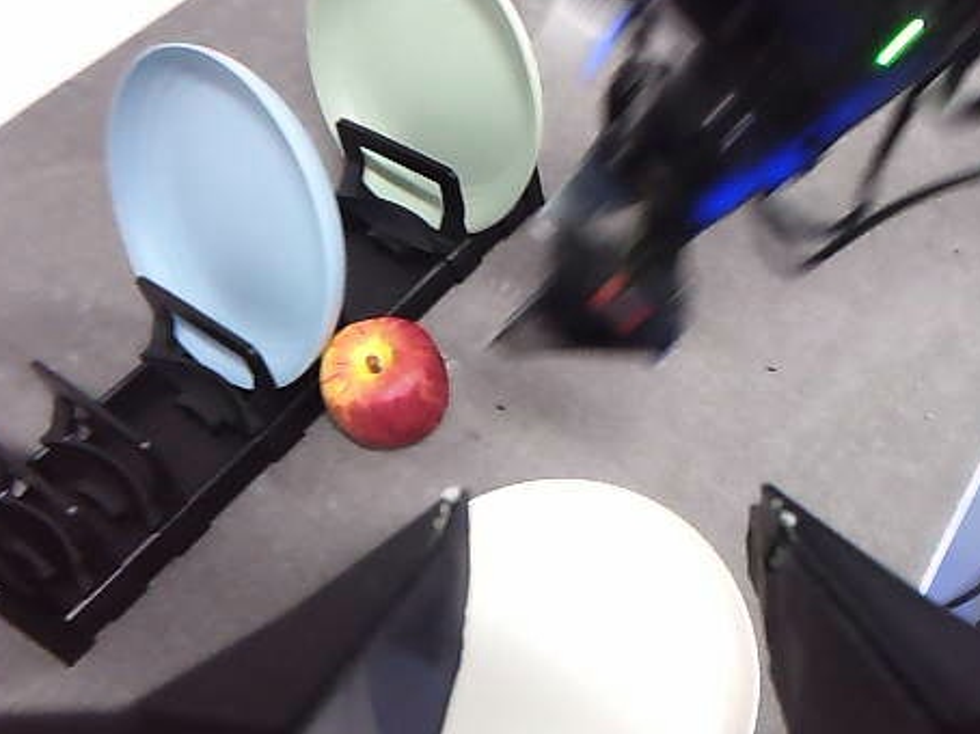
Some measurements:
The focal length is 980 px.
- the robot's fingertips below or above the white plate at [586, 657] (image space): Above.
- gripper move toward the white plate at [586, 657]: 1 cm to the left, 26 cm down, 29 cm forward.
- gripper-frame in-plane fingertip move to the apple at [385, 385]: 12 cm to the left, 15 cm down.
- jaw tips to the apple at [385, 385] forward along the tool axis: 38 cm.
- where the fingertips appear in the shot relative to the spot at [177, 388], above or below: Below.
